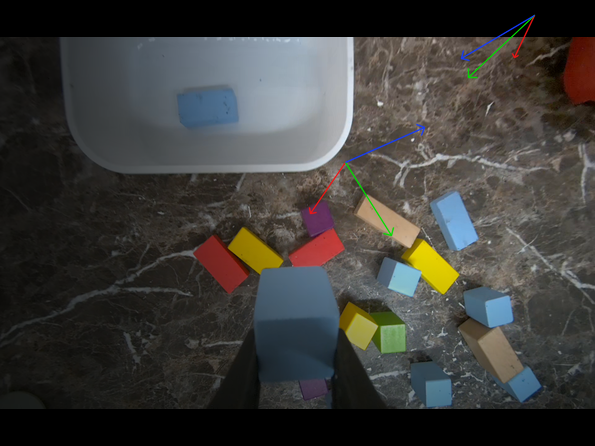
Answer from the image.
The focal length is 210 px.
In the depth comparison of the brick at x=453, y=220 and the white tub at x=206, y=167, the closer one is the white tub.
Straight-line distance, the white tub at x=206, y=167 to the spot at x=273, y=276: 129 mm.
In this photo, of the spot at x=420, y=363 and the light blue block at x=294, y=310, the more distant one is the spot at x=420, y=363.
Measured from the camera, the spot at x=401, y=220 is 241 mm away.
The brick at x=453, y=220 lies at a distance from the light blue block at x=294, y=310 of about 254 mm.
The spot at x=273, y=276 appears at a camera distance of 92 mm.
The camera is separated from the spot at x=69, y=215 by 240 mm.
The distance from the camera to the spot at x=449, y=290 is 263 mm.
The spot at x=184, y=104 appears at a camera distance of 222 mm.
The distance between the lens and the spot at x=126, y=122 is 227 mm.
